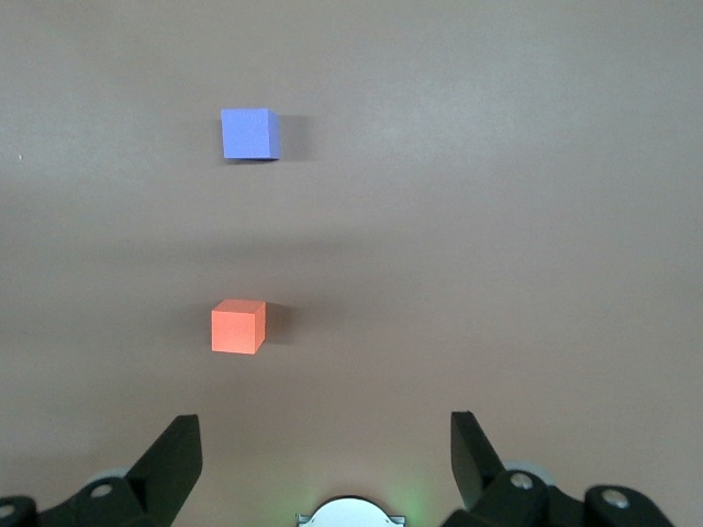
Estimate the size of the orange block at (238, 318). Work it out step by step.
Real size ≈ 7.9 cm
Edge pixels: (238, 300), (238, 352)
Size in the image = 352 - 300 = 52 px
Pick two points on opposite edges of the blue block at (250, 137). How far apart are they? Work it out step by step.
Real size ≈ 6.0 cm
Edge pixels: (250, 109), (250, 158)
Size in the image = 158 - 109 = 49 px
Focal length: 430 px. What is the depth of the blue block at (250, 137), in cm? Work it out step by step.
Distance from the camera = focal length * real size / size in the image = 430 * 6.0 / 49 = 52.7 cm
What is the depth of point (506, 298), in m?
0.627
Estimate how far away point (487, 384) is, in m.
0.659
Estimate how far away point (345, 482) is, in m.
0.711
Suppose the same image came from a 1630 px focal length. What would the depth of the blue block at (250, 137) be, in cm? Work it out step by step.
Distance from the camera = focal length * real size / size in the image = 1630 * 6.0 / 49 = 199.6 cm
